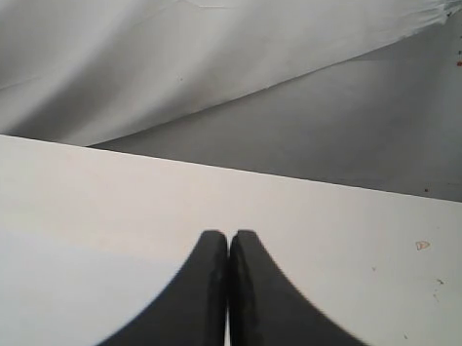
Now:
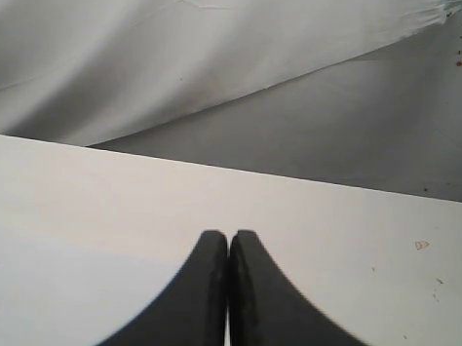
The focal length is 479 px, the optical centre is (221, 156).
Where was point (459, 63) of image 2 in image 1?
[460, 63]
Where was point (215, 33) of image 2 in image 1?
[215, 33]
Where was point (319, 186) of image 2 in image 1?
[319, 186]
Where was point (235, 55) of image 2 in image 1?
[235, 54]
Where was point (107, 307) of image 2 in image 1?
[106, 307]
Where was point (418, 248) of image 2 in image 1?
[419, 248]
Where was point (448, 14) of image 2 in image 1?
[449, 13]
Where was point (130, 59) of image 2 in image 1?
[129, 59]
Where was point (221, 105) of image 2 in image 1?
[221, 105]
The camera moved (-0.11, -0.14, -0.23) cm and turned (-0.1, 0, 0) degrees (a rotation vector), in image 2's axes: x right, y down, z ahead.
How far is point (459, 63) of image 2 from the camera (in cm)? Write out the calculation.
In image 1: (460, 63)
Lens distortion: small
With the camera's turn undone = (460, 63) rotated by (0.1, 0, 0) degrees = (460, 62)
Disparity in x = 460 - 459 = 1 px, too small to triangulate
Depth: about 84.1 cm
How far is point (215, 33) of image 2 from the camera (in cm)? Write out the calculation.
In image 1: (215, 33)
Lens distortion: small
With the camera's turn undone = (215, 33) rotated by (0.1, 0, 0) degrees = (215, 32)
Disparity in y = 32 - 33 = -1 px, too small to triangulate
Depth: about 94.7 cm
